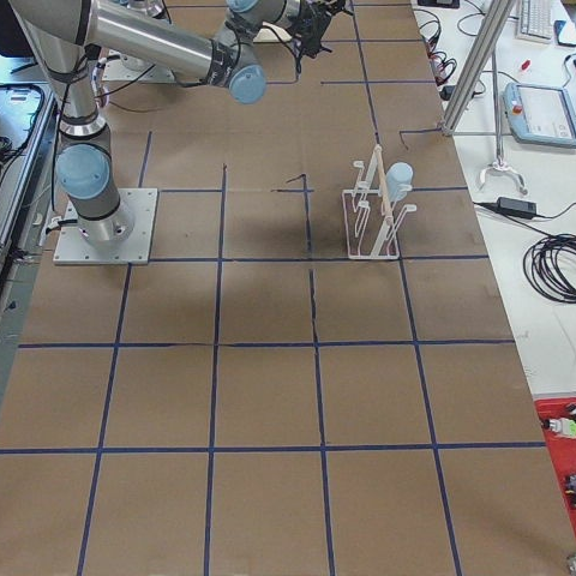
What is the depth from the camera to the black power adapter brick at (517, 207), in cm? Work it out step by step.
Physical size ~ 11.8 cm
Edge pixels: (497, 204), (537, 210)
Size in the image = sqrt((537 - 497)**2 + (210 - 204)**2) = 40 px
Focal length ~ 440 px
Distance from the camera = focal length * physical size / size in the image = 440 * 11.8 / 40 = 129.8 cm
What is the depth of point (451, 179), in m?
1.310
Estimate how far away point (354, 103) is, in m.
1.479
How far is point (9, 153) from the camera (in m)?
2.291
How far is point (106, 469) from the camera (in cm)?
92.8
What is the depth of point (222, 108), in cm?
148.2
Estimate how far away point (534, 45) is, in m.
1.765
